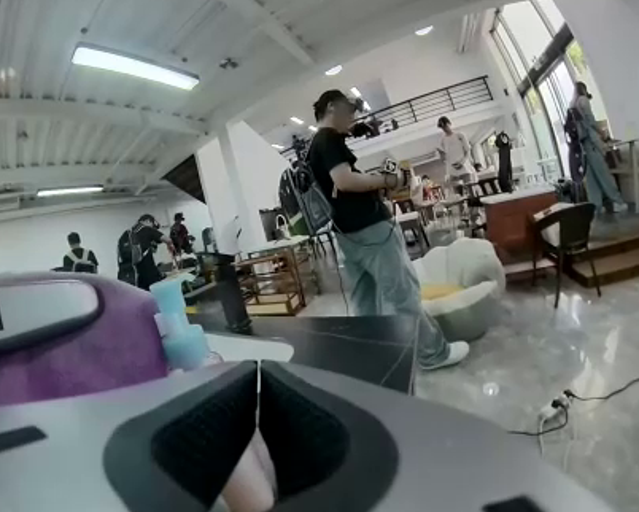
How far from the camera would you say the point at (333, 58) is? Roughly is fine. I'd estimate 2.3 metres.
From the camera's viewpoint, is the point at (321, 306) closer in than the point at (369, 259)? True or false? False
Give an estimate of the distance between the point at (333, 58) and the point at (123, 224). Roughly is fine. Best guess: 4.6 metres.
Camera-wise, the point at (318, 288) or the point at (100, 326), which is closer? The point at (100, 326) is closer.
